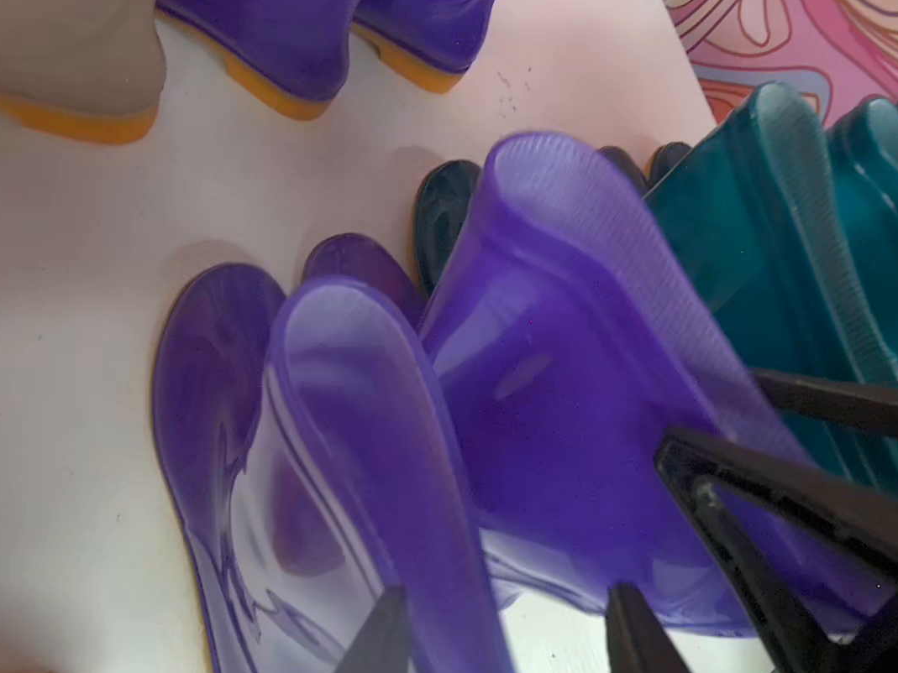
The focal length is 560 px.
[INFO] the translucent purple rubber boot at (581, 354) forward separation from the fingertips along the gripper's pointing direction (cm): 8.5
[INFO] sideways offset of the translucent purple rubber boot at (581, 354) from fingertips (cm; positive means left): -2.3
